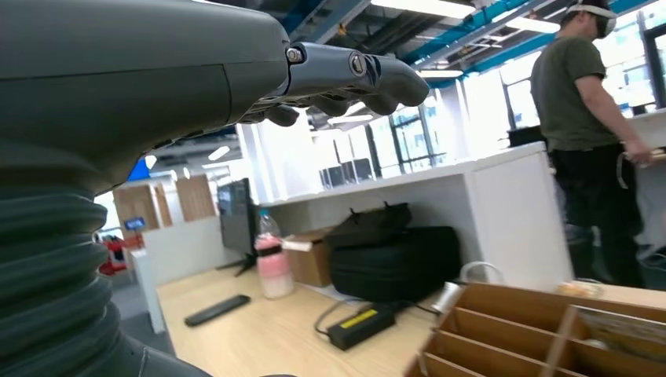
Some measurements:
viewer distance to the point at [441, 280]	63.6cm
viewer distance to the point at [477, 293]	29.7cm
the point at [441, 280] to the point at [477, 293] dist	35.8cm
